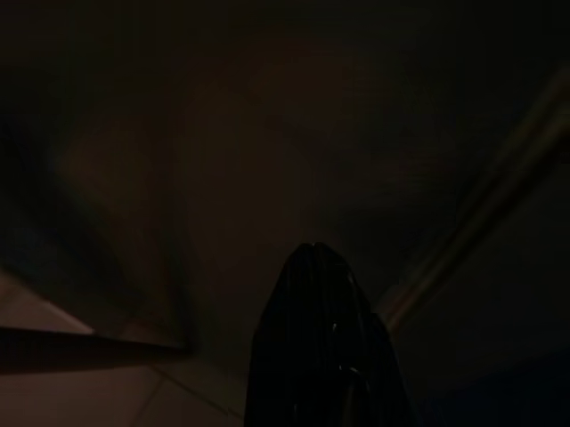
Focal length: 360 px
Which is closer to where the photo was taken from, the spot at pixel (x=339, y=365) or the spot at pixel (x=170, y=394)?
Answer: the spot at pixel (x=339, y=365)
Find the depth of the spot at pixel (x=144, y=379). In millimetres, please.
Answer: roughly 843 mm
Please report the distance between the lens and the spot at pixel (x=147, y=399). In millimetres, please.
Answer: roughly 820 mm
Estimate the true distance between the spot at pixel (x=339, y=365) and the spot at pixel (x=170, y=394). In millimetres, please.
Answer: roughly 900 mm
